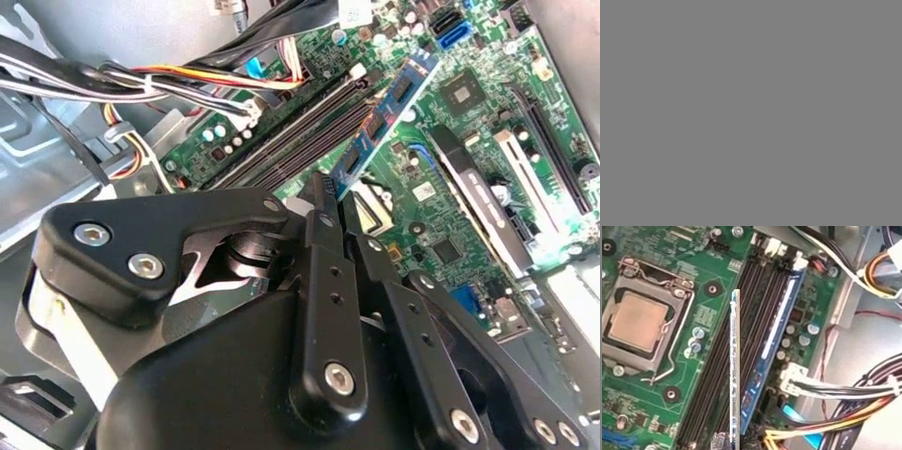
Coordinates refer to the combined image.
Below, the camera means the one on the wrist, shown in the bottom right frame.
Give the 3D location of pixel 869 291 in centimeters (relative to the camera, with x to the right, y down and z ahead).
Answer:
(8.7, -3.5, 30.5)

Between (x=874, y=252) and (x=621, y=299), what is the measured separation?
0.18 meters

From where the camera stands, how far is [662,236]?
25.9 centimetres

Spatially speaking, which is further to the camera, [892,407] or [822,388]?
[892,407]

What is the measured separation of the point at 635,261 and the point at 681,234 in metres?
0.04

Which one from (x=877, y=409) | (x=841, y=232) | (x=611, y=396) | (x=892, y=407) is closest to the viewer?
(x=877, y=409)

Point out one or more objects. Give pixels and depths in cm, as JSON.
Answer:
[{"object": "blue-edged stick", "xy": [781, 319], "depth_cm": 25.2}, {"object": "square silver processor socket", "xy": [638, 324], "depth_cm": 25.4}]

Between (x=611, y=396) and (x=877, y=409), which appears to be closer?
(x=877, y=409)

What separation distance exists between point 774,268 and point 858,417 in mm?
107

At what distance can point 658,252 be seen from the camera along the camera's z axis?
259mm

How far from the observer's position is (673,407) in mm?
268

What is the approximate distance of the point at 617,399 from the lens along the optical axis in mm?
260

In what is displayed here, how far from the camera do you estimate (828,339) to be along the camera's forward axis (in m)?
0.30

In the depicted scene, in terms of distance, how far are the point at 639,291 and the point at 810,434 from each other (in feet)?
0.45

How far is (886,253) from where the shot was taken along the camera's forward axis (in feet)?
0.84

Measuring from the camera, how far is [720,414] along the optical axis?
10.61 inches

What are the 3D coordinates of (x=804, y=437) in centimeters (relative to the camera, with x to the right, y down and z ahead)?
(3.1, 5.9, 24.9)

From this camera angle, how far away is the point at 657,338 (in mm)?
257
